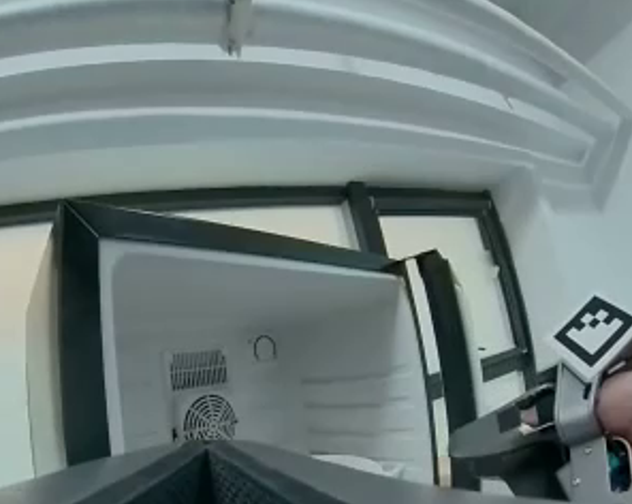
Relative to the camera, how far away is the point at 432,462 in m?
0.371

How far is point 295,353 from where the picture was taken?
0.507 m

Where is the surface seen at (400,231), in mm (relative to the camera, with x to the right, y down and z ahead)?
(382, -93, 1538)

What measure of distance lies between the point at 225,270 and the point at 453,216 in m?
1.727

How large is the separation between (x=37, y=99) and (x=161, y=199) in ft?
1.846

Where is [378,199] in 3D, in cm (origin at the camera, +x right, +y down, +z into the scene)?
(27.9, -22.9, 149.3)

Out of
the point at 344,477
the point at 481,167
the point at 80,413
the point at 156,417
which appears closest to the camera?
the point at 344,477

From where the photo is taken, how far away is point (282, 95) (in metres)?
1.128

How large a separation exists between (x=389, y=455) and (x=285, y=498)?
0.400 meters

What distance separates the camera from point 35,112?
0.734 meters

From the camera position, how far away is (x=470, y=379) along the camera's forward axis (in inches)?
15.19

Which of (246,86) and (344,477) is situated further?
(246,86)

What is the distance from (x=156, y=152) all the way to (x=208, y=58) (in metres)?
0.339

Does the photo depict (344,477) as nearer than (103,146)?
Yes

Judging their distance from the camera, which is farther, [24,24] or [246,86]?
[246,86]

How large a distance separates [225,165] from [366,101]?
2.023ft

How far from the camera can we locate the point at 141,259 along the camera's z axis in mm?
167

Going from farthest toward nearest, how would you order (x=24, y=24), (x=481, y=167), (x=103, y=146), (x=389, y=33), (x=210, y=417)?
1. (x=481, y=167)
2. (x=389, y=33)
3. (x=103, y=146)
4. (x=24, y=24)
5. (x=210, y=417)

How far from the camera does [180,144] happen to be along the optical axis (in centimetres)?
91.4

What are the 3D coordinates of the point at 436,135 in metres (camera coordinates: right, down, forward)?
(0.529, -0.492, 1.421)

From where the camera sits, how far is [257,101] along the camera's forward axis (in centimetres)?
108.0

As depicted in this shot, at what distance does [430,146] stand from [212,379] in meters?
1.299

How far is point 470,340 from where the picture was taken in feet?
1.375
